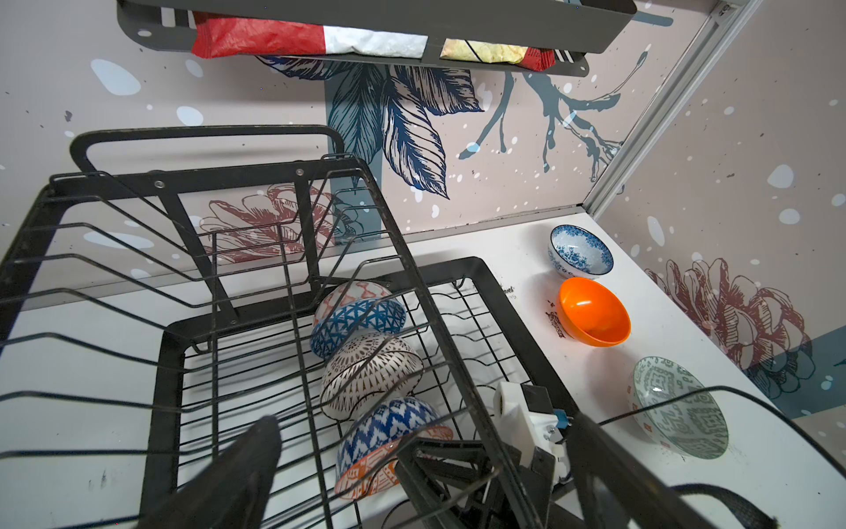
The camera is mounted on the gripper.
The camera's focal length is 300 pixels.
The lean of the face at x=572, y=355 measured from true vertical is 90 deg.
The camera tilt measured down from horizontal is 48 deg.
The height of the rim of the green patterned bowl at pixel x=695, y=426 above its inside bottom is 0.045 metres.
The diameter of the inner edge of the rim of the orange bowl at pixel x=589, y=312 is 0.100 metres.
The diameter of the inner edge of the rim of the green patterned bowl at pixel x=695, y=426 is 0.108 metres.
